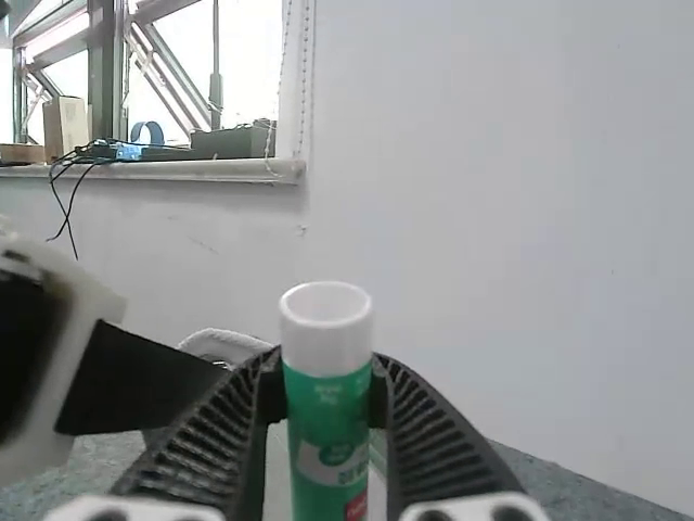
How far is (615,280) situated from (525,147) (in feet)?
0.49

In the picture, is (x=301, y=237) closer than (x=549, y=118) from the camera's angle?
No

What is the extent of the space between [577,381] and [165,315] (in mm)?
740

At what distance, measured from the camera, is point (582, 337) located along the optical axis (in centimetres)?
39.8

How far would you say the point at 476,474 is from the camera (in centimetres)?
8.2

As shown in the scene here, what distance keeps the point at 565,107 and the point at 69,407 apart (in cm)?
44.9

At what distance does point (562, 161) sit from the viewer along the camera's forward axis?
440mm

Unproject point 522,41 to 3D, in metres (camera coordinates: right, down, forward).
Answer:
(0.157, -0.208, 0.466)

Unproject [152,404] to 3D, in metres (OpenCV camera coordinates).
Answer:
(-0.051, 0.036, 0.123)

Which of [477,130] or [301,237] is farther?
[301,237]

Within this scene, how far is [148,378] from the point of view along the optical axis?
0.398 feet

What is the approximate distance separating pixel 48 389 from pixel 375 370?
2.75 inches

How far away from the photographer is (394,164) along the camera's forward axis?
558mm

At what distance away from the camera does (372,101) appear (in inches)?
22.80

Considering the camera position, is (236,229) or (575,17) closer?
(575,17)

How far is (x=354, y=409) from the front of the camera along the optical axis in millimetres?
112

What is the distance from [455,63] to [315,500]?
485mm

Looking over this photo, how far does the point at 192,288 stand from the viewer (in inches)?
33.20

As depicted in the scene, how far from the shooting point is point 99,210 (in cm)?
107.6

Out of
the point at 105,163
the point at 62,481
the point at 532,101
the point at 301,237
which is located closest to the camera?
the point at 62,481

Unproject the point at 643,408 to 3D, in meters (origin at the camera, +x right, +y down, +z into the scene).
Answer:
(0.209, 0.108, 0.358)

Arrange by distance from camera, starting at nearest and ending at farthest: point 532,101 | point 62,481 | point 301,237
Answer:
1. point 62,481
2. point 532,101
3. point 301,237

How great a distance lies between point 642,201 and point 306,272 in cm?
39.4
